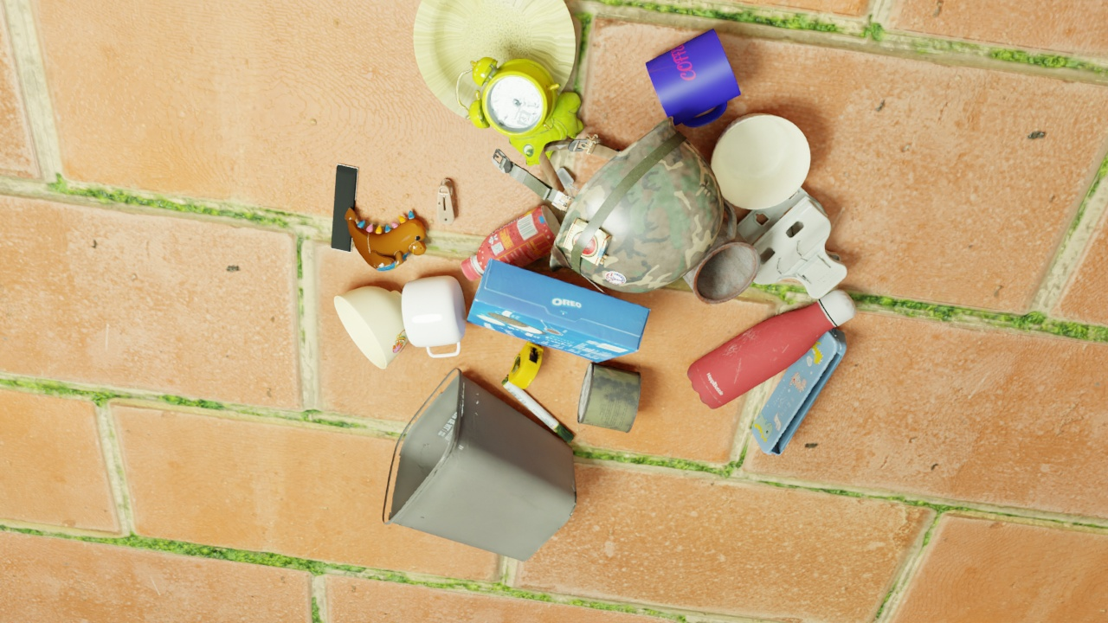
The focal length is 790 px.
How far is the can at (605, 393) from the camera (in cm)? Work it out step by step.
Endpoints: (615, 367), (603, 428)
Physical size ≈ 8.8 cm
Size in the image = √((615 - 603)² + (428 - 367)²) = 62 px
Distance from the camera = focal length × physical size / size in the image = 790 × 8.8 / 62 = 112.1 cm
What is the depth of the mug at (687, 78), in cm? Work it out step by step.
Endpoints: (676, 46), (713, 120)
Physical size ≈ 9.6 cm
Size in the image = √((713 - 676)² + (120 - 46)²) = 83 px
Distance from the camera = focal length × physical size / size in the image = 790 × 9.6 / 83 = 91.4 cm
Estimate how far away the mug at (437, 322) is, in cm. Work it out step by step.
Endpoints: (433, 276), (433, 358)
Physical size ≈ 11.1 cm
Size in the image = 358 - 276 = 82 px
Distance from the camera = focal length × physical size / size in the image = 790 × 11.1 / 82 = 106.9 cm
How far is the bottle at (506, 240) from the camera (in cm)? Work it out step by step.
Endpoints: (463, 273), (558, 221)
Physical size ≈ 14.2 cm
Size in the image = √((558 - 463)² + (273 - 221)²) = 108 px
Distance from the camera = focal length × physical size / size in the image = 790 × 14.2 / 108 = 103.9 cm
